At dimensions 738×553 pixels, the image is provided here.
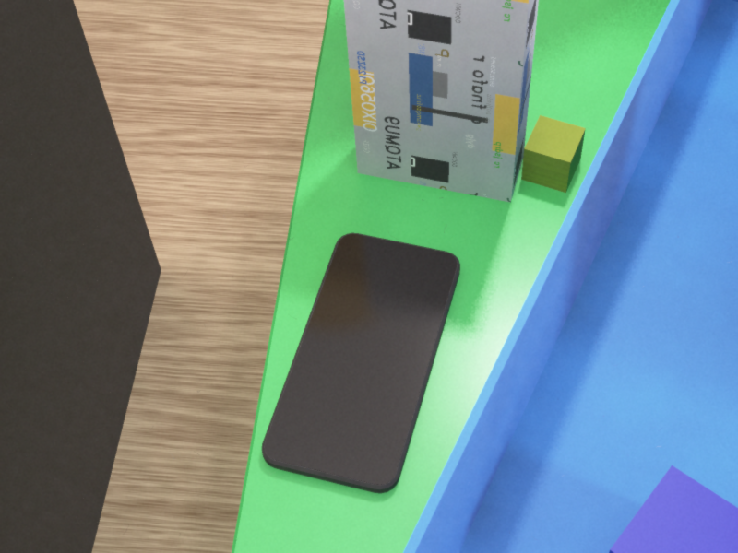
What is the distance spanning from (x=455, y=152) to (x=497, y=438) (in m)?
0.195

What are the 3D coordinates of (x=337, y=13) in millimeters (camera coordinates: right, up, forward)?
(-22, 184, 843)

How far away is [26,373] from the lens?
1.259 metres

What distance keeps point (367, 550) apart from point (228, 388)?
104.1 centimetres

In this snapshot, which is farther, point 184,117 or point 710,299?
point 184,117

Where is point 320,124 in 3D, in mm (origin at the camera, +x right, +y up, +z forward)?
(-32, 99, 785)

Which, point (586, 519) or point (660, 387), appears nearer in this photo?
point (586, 519)

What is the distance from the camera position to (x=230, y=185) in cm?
184.3

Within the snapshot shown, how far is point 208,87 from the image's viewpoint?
1.962 metres

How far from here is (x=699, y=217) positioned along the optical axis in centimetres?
72.6

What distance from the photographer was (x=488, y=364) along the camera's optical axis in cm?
67.8

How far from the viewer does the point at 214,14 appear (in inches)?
81.03

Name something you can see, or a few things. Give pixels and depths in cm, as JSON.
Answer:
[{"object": "block", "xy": [553, 153], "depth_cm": 72.5}]

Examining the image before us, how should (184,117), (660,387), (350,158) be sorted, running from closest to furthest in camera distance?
1. (660,387)
2. (350,158)
3. (184,117)

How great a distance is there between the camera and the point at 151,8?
2073 mm

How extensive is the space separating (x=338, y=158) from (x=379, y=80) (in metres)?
0.095

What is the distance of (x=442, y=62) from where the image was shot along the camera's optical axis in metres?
0.658

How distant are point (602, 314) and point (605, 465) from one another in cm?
9.5
